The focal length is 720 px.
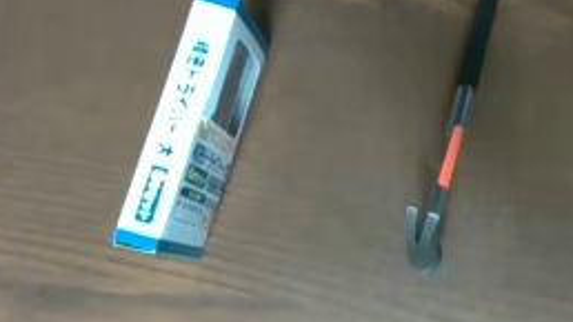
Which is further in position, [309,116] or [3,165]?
[3,165]

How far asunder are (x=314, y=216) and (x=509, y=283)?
11.7 centimetres

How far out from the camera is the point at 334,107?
1.405ft

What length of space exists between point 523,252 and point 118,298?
23.0 centimetres

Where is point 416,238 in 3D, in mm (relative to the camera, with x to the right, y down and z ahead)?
(72, 43, 395)

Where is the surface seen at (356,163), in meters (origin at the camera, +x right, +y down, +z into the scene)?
(0.041, 0.001, 0.418)

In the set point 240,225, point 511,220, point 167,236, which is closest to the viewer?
point 167,236

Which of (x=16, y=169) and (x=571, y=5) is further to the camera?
(x=16, y=169)

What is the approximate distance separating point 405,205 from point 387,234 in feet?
0.063

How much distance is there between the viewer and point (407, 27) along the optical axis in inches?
16.85

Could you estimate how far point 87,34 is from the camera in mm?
474

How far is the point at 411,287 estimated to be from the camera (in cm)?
39.6

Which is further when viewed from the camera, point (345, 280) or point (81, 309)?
point (81, 309)

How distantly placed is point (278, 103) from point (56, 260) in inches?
6.14

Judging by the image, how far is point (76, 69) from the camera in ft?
1.544

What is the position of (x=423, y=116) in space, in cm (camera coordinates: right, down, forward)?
(8.0, -2.6, 41.5)

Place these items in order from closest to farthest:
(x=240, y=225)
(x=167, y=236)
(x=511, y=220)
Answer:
(x=167, y=236) < (x=511, y=220) < (x=240, y=225)

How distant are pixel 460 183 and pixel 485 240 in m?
0.036

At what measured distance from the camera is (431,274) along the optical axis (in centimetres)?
39.5

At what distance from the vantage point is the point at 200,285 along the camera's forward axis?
1.395 ft

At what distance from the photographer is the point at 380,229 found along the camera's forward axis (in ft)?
1.334

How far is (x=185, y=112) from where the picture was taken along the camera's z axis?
14.34 inches

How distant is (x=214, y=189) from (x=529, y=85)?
0.616ft
